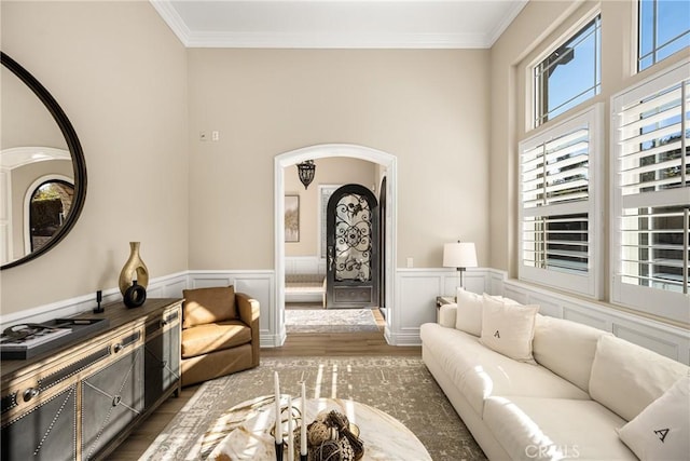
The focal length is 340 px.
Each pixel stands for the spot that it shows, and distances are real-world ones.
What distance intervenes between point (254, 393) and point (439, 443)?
1.60 m

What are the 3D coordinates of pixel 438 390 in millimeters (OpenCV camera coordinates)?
(839, 1436, 3020)

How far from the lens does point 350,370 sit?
3441 millimetres

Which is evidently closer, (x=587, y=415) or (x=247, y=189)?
(x=587, y=415)

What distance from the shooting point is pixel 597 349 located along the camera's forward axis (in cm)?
198

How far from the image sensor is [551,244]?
321 centimetres

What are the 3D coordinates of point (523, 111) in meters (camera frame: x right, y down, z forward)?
(1.94, -1.29, 3.65)

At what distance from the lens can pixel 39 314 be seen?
2.12 meters

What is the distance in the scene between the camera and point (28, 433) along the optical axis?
1495 millimetres

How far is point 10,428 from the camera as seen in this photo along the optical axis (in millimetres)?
1419

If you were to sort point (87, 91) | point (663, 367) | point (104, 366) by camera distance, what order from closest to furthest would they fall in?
point (663, 367) < point (104, 366) < point (87, 91)

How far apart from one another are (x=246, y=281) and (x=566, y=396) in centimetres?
340

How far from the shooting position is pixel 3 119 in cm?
186

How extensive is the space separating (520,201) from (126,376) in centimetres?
385

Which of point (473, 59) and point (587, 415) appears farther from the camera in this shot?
point (473, 59)

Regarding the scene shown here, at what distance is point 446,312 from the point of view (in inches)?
131

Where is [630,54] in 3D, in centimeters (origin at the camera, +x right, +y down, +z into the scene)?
(193, -119, 228)

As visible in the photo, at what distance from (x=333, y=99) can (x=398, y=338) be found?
3.10 metres

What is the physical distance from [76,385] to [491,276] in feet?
13.2

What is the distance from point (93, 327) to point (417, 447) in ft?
6.32

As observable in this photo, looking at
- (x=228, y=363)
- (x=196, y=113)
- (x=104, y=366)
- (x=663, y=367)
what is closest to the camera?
(x=663, y=367)

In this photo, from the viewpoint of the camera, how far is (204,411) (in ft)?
8.84

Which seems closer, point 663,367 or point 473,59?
point 663,367
